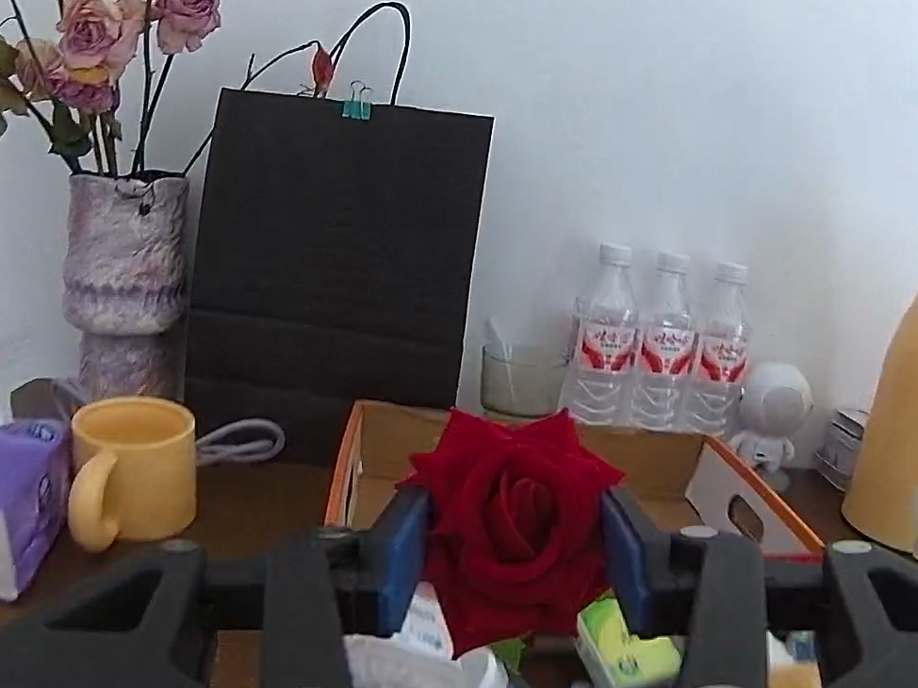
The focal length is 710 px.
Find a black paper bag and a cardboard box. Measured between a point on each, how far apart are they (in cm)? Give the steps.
Black paper bag: at (335, 236), depth: about 58.7 cm
Cardboard box: at (686, 478), depth: about 64.5 cm
Gap across the image: about 38.6 cm
Depth gap = 64.5 - 58.7 = 5.8 cm
Distance = sqrt(gap across the image^2 + depth gap^2) = sqrt(38.6^2 + 5.8^2) = 39.0 cm
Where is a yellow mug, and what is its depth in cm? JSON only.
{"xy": [152, 486], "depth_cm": 42.7}
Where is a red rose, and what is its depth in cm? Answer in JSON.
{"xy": [513, 537], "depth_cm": 13.7}
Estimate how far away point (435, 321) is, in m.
0.60
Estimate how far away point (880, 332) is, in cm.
76.5
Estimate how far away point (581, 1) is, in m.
0.66
